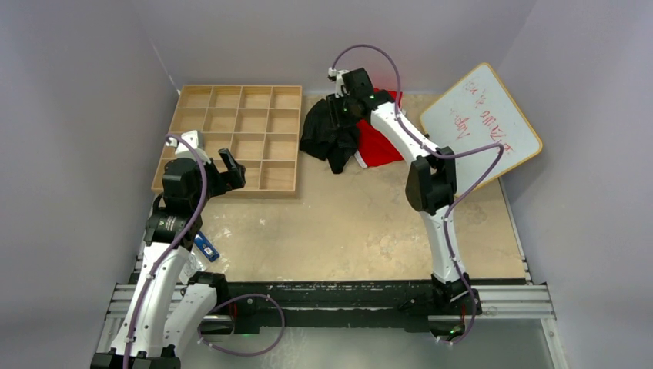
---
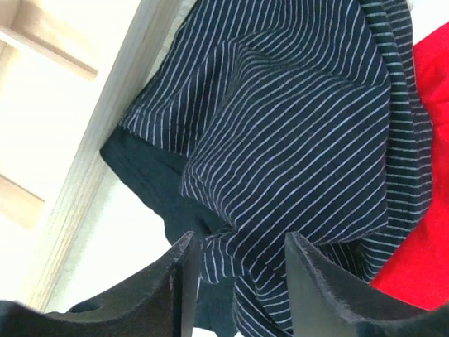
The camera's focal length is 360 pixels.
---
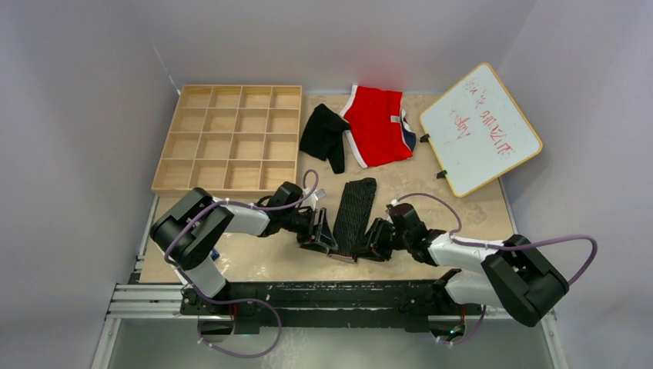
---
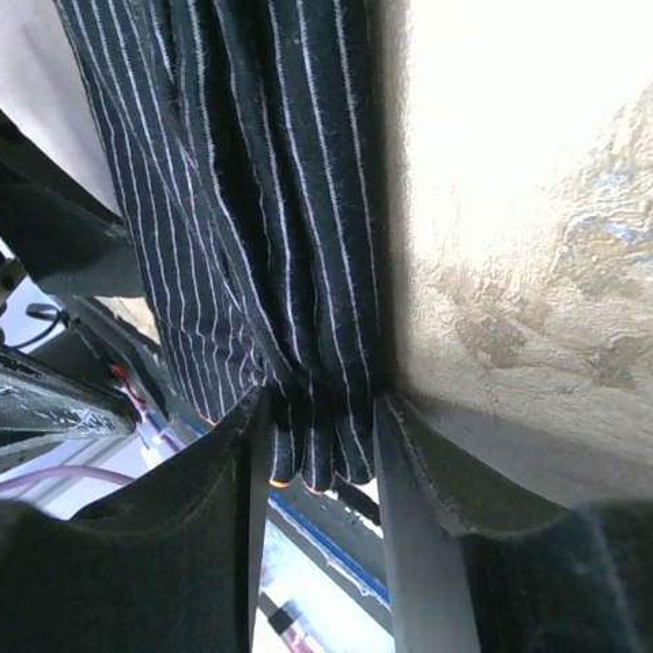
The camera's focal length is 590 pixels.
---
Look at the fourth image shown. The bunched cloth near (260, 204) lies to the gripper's left.
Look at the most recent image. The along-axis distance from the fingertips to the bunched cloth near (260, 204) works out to 1.1cm.
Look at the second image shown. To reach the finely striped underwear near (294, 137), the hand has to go right.
